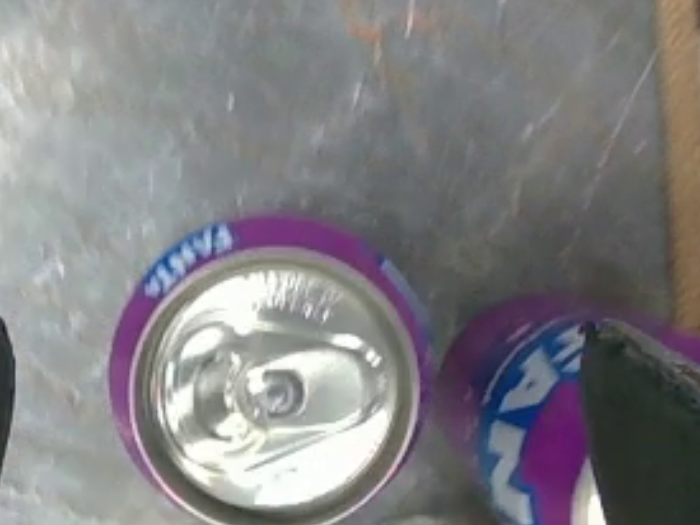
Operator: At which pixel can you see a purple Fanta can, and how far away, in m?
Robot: x=273, y=388, 0.191 m
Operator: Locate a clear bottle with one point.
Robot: No clear bottle in view, so I can't say.
